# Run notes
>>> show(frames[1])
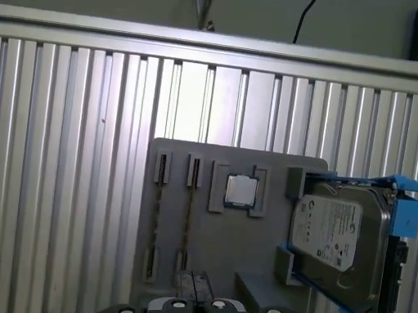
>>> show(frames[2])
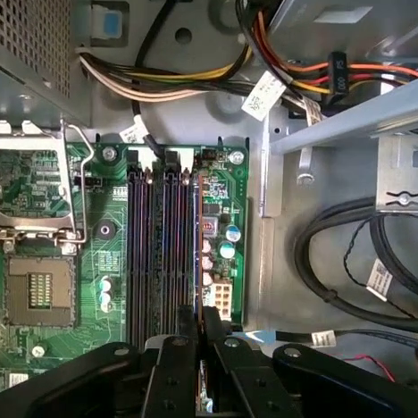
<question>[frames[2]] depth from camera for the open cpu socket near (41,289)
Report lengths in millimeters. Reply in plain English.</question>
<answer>Depth: 205 mm.</answer>
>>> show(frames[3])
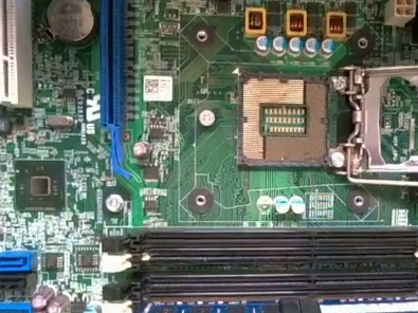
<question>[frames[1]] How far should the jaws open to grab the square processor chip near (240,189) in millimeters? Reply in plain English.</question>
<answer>About 34 mm.</answer>
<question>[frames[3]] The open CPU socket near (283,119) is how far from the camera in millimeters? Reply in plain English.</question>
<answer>195 mm from the camera.</answer>
